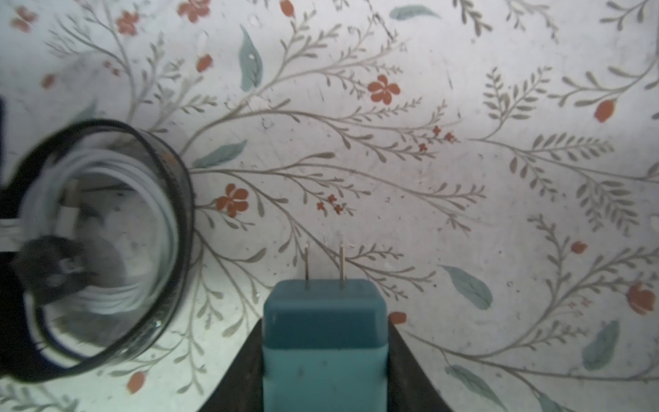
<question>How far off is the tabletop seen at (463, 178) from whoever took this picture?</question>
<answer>111 millimetres</answer>
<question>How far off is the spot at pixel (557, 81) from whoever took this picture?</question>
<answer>113 millimetres</answer>
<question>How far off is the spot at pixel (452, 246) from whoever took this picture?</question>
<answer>110 millimetres</answer>
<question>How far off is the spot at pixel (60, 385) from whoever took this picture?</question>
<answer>110 millimetres</answer>
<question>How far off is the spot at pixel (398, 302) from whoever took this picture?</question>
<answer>109 millimetres</answer>
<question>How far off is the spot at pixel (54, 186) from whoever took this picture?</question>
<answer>109 millimetres</answer>
